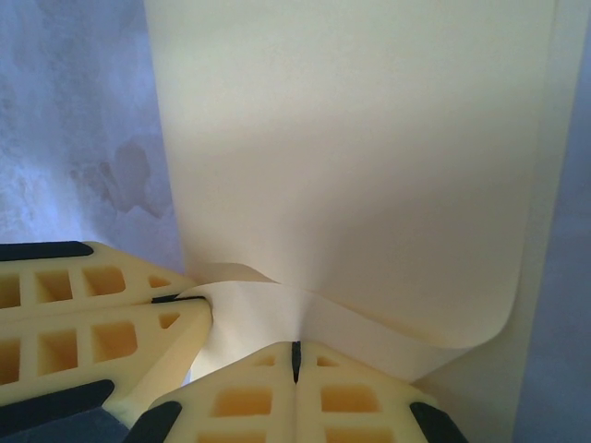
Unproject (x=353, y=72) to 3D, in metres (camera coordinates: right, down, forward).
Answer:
(0.011, -0.030, 0.070)

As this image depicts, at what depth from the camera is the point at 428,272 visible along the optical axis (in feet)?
0.226

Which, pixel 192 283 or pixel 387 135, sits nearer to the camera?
pixel 387 135

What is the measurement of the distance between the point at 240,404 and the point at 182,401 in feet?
0.042

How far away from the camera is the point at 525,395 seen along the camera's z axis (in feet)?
0.205

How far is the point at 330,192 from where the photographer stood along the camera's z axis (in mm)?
79

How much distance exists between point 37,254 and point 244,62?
7.7 centimetres

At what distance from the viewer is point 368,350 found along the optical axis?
82mm

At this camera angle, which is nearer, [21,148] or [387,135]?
[387,135]

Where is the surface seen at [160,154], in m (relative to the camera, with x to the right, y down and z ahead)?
(-0.045, -0.024, 0.120)

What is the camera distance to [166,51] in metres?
0.105

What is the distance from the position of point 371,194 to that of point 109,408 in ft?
0.239

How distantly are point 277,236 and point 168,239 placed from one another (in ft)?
0.177

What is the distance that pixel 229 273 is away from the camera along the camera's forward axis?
0.109m

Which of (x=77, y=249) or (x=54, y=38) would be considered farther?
(x=54, y=38)

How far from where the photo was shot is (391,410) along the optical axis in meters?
0.061

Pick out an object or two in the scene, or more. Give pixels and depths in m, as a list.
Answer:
- paper (351, 138): 0.073 m

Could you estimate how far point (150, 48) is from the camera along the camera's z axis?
0.364 ft
